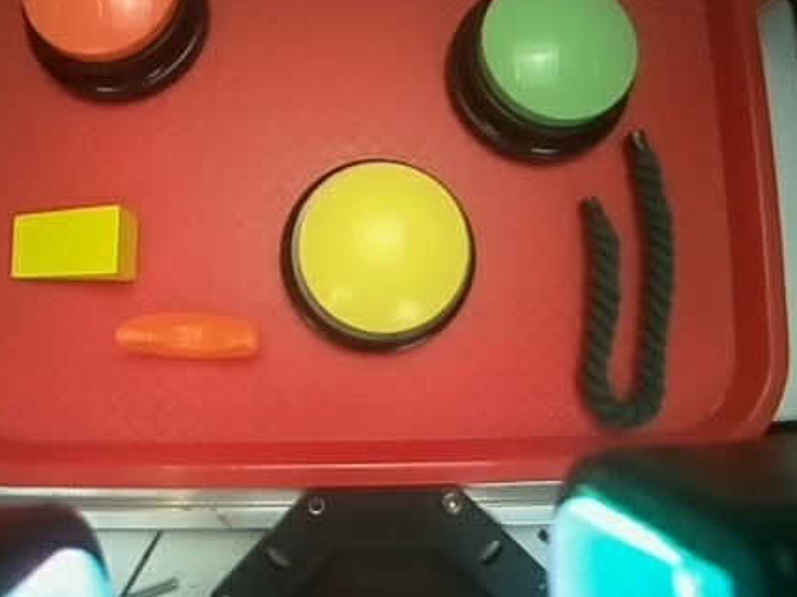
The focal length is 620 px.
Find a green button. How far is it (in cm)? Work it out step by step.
Pixel: (556, 36)
Endpoints: (482, 36), (635, 61)
Span in the image = sqrt((635 - 482)**2 + (61 - 36)**2) = 155 px
Physical span ~ 6.9 cm
Distance = focal length * physical span / span in the image = 620 * 6.9 / 155 = 27.6 cm
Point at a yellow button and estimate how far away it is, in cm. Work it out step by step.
Pixel: (380, 232)
Endpoints: (290, 253), (472, 253)
Span in the image = 472 - 290 = 182 px
Physical span ~ 7.8 cm
Distance = focal length * physical span / span in the image = 620 * 7.8 / 182 = 26.6 cm
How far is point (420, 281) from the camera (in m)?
0.262
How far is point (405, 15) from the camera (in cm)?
30.1
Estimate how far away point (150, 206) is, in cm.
29.6
